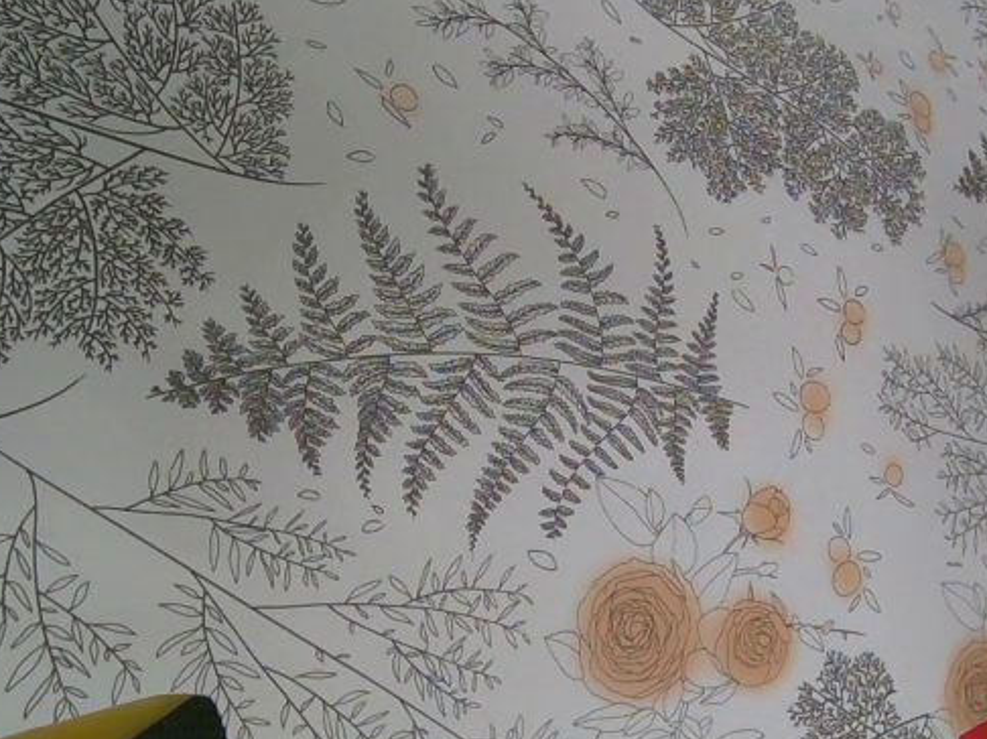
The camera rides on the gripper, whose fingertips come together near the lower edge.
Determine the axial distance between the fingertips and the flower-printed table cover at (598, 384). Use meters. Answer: 0.143
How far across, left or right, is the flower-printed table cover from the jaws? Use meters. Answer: 0.001 to the left
